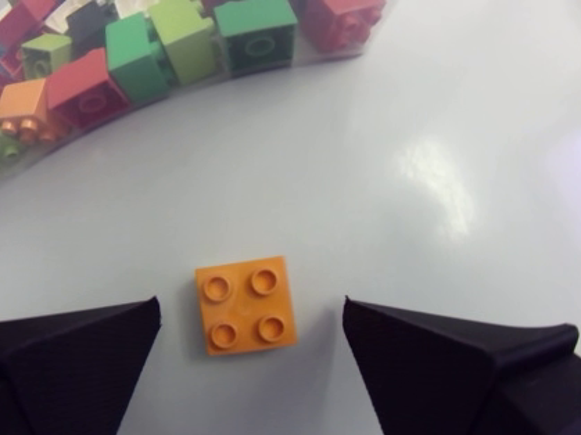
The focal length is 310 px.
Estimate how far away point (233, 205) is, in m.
0.13
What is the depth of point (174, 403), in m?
0.12
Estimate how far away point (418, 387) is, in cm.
6.2
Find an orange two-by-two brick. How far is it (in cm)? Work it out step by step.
Location: (246, 308)
Opposite edges: (200, 313), (290, 300)
Span in the image = √((290 − 200)² + (313 − 300)²) = 91 px
Actual span ≈ 3.1 cm
Distance = focal length × actual span / span in the image = 310 × 3.1 / 91 = 10.6 cm
